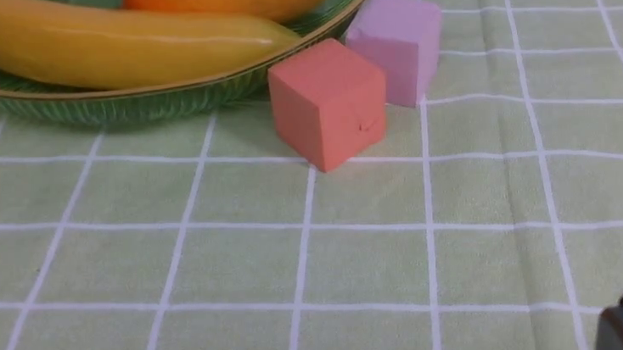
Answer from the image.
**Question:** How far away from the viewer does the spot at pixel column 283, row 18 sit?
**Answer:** about 37.8 cm

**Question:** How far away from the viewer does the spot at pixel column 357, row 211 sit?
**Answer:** about 30.7 cm

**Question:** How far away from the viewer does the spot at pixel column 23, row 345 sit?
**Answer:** about 27.3 cm

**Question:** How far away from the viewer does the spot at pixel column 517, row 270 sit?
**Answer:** about 28.0 cm

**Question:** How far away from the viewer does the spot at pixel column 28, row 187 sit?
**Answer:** about 33.3 cm

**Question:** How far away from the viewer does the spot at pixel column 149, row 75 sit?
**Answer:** about 34.8 cm

